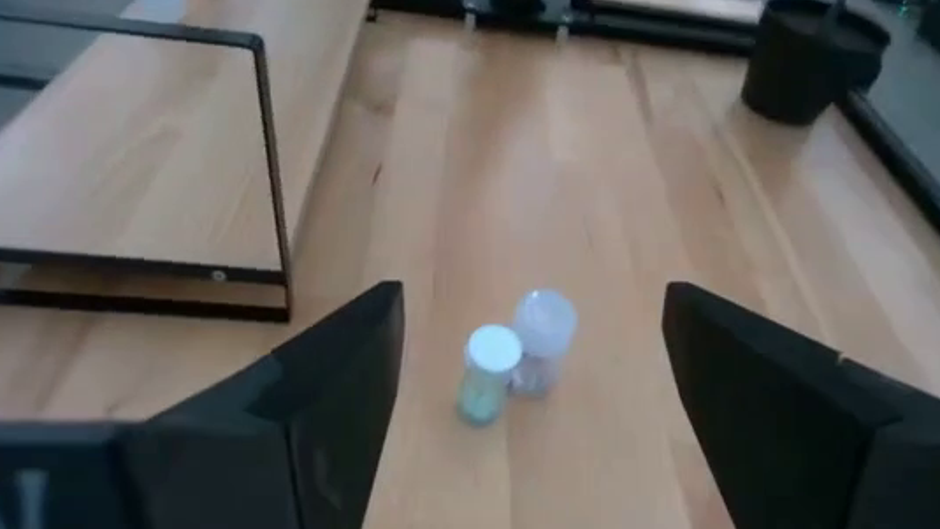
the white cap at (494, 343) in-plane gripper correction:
Left by 1 cm, down by 10 cm.
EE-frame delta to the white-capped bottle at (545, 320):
Right by 2 cm, down by 9 cm, forward by 16 cm.
